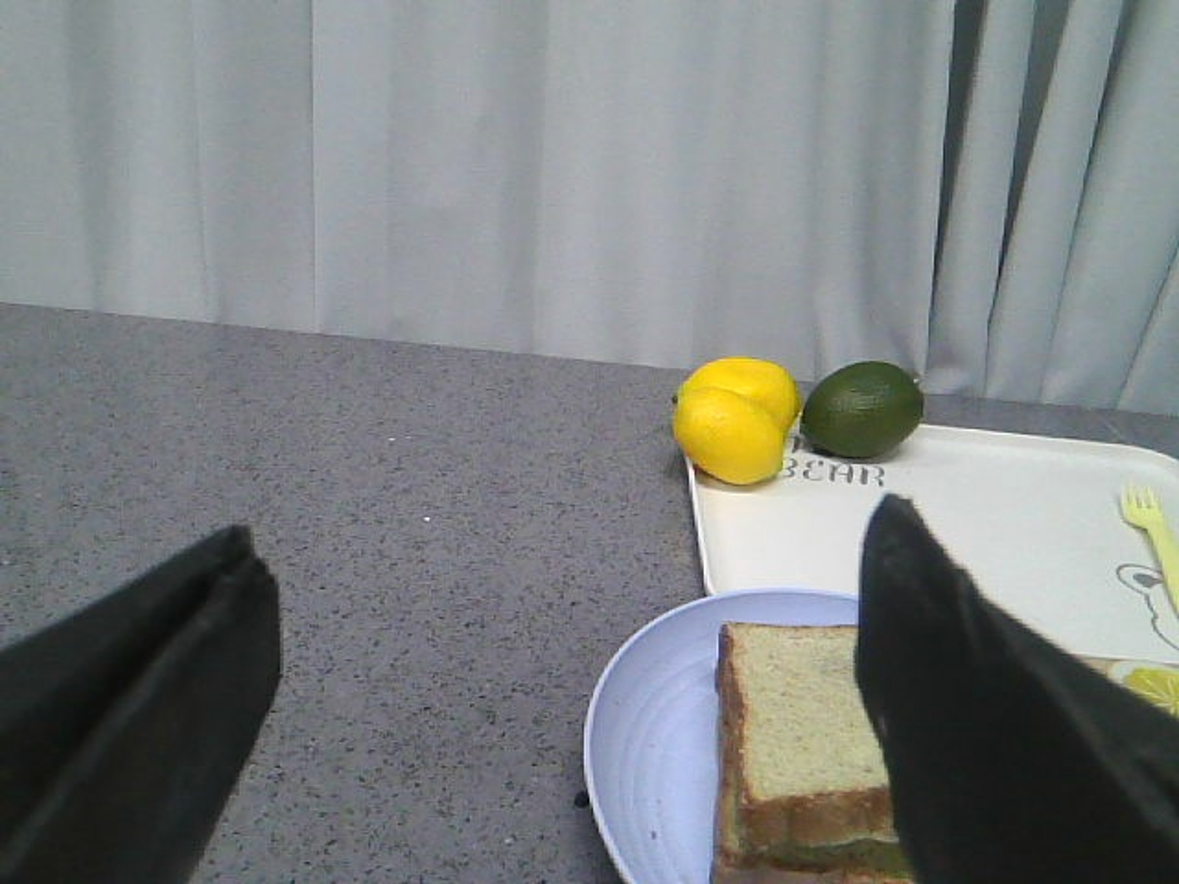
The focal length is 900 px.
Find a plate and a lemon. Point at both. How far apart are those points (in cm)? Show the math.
Plate: pixel (653, 772), depth ~ 36.8 cm
Lemon: pixel (726, 433), depth ~ 57.3 cm
Gap across the image ~ 14.3 cm
Depth gap = 57.3 - 36.8 = 20.5 cm
Distance = sqrt(gap across the image**2 + depth gap**2) = sqrt(14.3**2 + 20.5**2) = 25.0 cm
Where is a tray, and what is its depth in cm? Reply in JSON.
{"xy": [1021, 507], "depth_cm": 62.0}
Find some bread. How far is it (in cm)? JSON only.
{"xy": [804, 809], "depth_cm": 31.5}
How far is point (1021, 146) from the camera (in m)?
0.704
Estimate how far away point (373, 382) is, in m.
0.701
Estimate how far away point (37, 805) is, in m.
0.064
